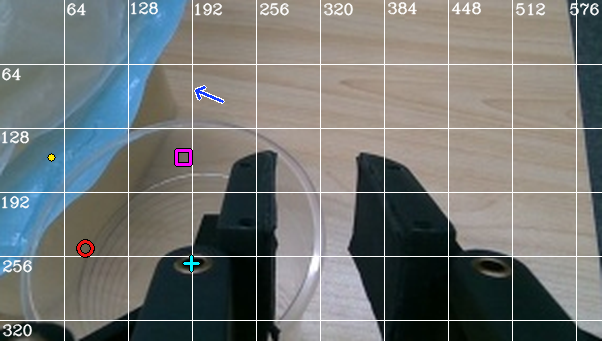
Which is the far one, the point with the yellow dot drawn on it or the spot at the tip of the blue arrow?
The spot at the tip of the blue arrow.
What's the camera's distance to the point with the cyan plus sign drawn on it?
72 millimeters.
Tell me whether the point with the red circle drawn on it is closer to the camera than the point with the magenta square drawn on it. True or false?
True.
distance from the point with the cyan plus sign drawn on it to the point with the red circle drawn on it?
148 millimeters.
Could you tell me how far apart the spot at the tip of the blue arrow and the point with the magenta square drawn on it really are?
49 millimeters.
